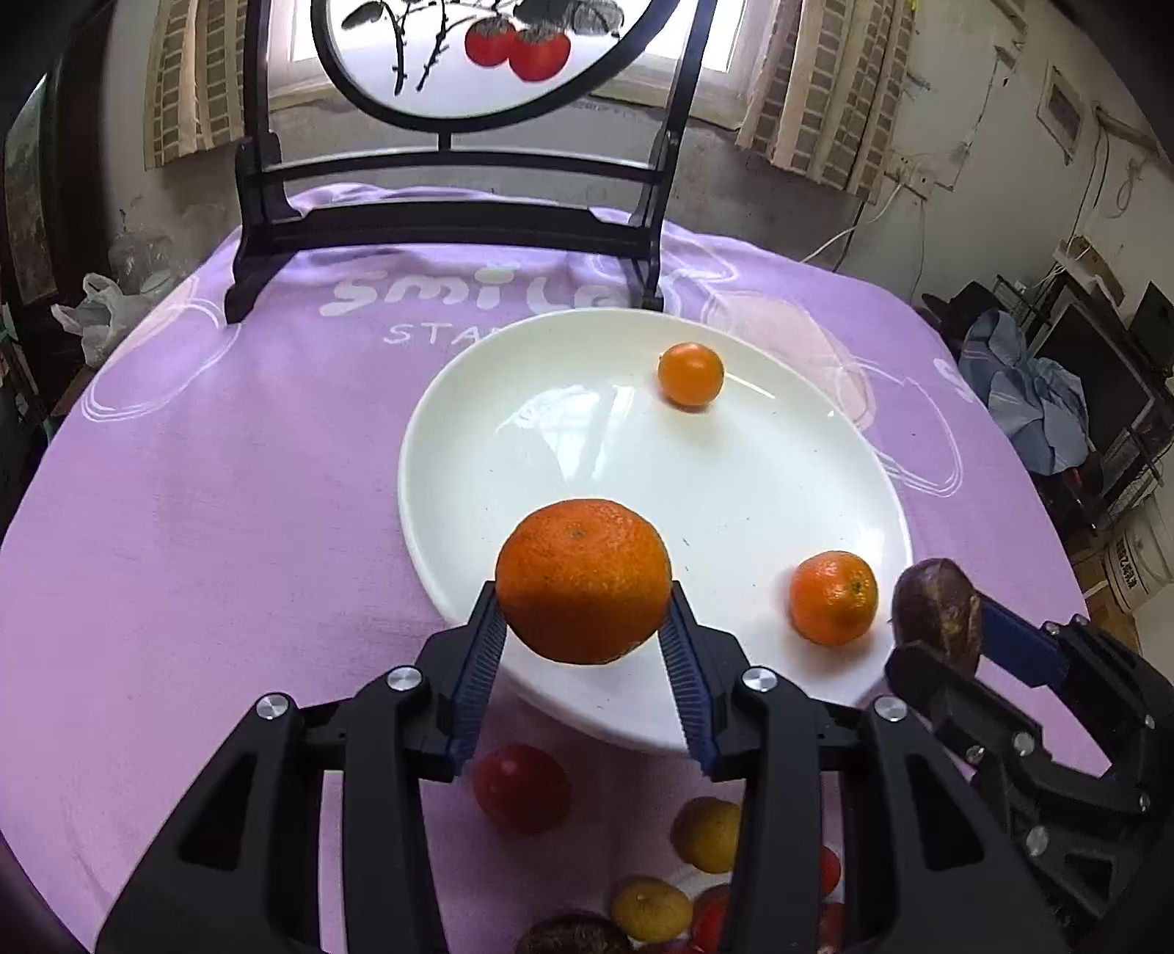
The small orange fruit at <690, 375> sits, compared with the purple cloth at <221, 478>, to the right in the photo.
For the big orange mandarin at <584, 580> to end up where the purple cloth at <221, 478> is, the camera-frame move is 18.8 cm left, 2.3 cm up and 8.8 cm forward.
Measured against the white plate at <470, 412>, the purple cloth at <221, 478> falls to the left in the image.
Pushing the small orange fruit at <690, 375> to the big orange mandarin moves it, in depth from the camera, closer
For the big orange mandarin versus the white plate at <470, 412> in the camera frame, the vertical direction is down.
